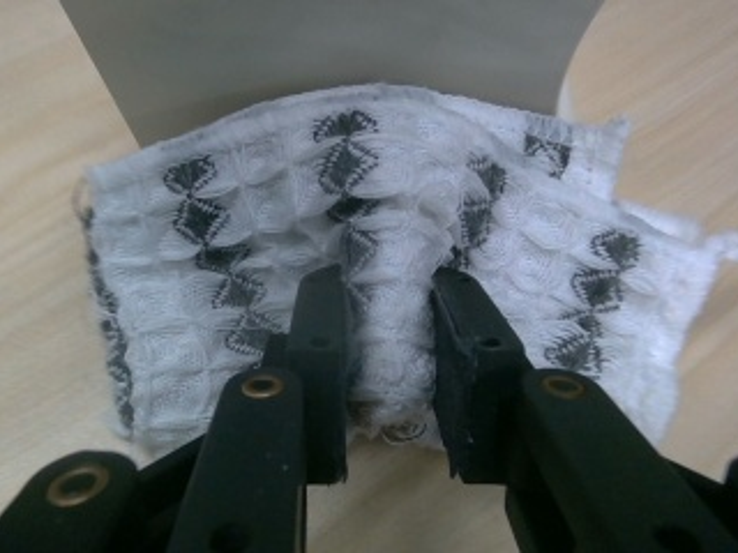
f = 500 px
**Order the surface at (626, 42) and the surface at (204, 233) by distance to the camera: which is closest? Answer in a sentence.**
The closer one is the surface at (204, 233).

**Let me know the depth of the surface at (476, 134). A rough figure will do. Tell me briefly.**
About 4 inches from the camera.

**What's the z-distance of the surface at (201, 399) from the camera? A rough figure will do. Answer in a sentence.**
I'd say 4 inches.

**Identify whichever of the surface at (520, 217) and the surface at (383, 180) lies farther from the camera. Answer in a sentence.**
The surface at (520, 217) is deeper.

